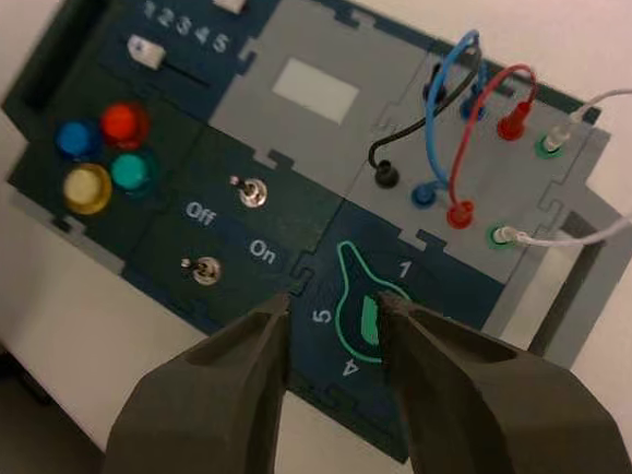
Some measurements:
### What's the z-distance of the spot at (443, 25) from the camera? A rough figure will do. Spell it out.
thirty-six centimetres

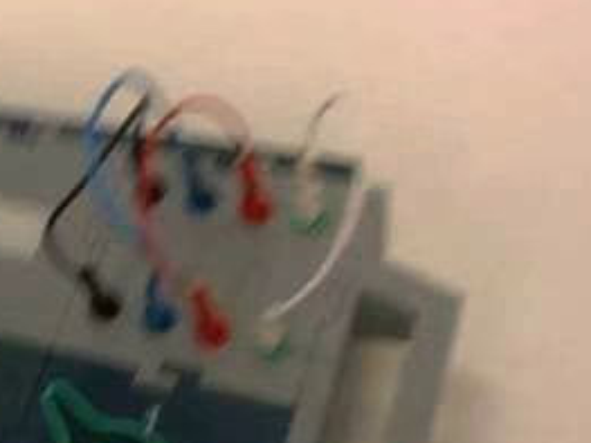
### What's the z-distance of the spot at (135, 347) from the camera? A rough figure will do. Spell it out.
thirty-six centimetres

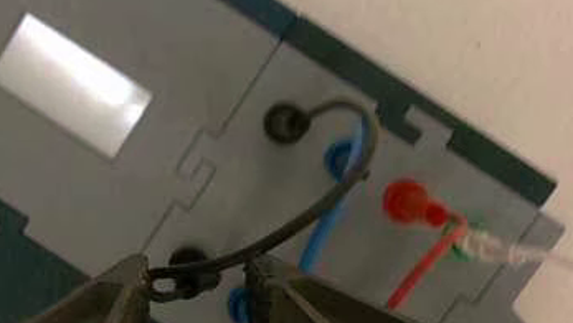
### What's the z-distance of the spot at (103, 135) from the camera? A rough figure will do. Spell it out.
twenty-two centimetres

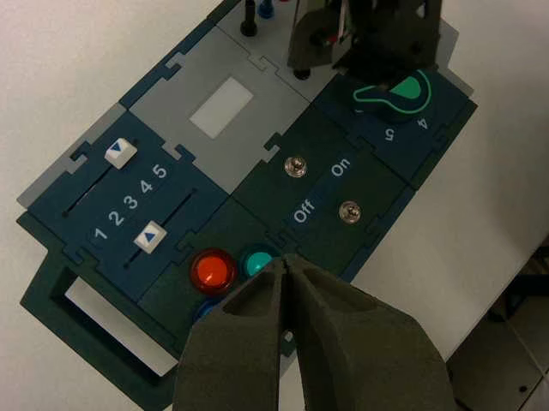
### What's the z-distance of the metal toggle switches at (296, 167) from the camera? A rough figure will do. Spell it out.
twenty-nine centimetres

